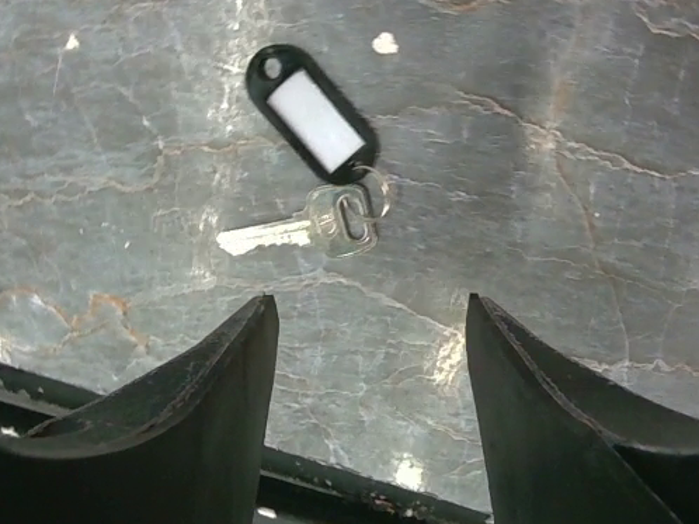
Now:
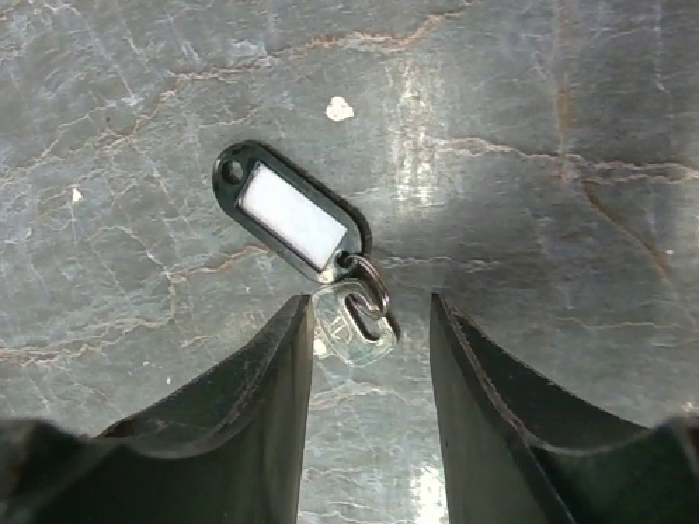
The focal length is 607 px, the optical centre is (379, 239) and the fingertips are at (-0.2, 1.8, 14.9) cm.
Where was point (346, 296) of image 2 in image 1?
[342, 199]
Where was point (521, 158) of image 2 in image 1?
[518, 123]
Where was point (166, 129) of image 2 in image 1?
[205, 9]
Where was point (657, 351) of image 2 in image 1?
[567, 282]
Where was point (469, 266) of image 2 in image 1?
[453, 195]
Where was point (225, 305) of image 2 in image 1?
[216, 185]
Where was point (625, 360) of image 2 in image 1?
[544, 284]
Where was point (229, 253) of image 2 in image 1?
[236, 139]
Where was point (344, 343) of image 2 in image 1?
[328, 237]
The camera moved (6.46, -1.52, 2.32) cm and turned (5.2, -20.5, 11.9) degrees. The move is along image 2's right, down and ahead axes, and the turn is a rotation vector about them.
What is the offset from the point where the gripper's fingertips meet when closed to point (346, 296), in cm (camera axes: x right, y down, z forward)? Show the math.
In image 1: (342, 199)
Lens distortion: small
Corrected for the turn = (342, 199) rotated by (-5.2, 20.5, -11.9) degrees = (561, 239)
Disparity in x = 561 - 346 = 215 px
Pixels from centre = 561 - 379 = 182 px
Depth = (focal length · move right - pixels from centre · move ahead) / disparity = (607 · 6.46 - 182 · 2.32) / 215 = (3921.22 - 422.24) / 215 = 3498.98 / 215 = 16.3 cm
Right of the camera = (x - centre x) · depth / focal length = (346 - 379) · 16.3 / 607 = -0.9 cm
Down from the camera = (y - centre y) · depth / focal length = (296 - 239) · 16.3 / 607 = 1.5 cm
Offset = (right, down, depth) - fingertips = (-0.9, 1.5, 16.3) - (-0.2, 1.8, 14.9) = (-0.7, -0.3, 1.4) cm
If I closed now, would that point be between the fingertips? maybe
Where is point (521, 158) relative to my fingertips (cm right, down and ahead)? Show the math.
In image 1: (518, 123)
Lens distortion: small
Corrected for the turn = (518, 123) rotated by (-5.2, 20.5, -11.9) degrees = (745, 112)
Disparity in x = 745 - 521 = 224 px
Pixels from centre = 745 - 379 = 366 px
Depth = (focal length · move right - pixels from centre · move ahead) / disparity = (607 · 6.46 - 366 · 2.32) / 224 = (3921.22 - 849.12) / 224 = 3072.1 / 224 = 13.7 cm
Right of the camera = (x - centre x) · depth / focal length = (521 - 379) · 13.7 / 607 = 3.2 cm
Down from the camera = (y - centre y) · depth / focal length = (158 - 239) · 13.7 / 607 = -1.8 cm
Offset = (right, down, depth) - fingertips = (3.2, -1.8, 13.7) - (-0.2, 1.8, 14.9) = (3.4, -3.6, -1.2) cm
If I closed now, would that point be between the fingertips? no
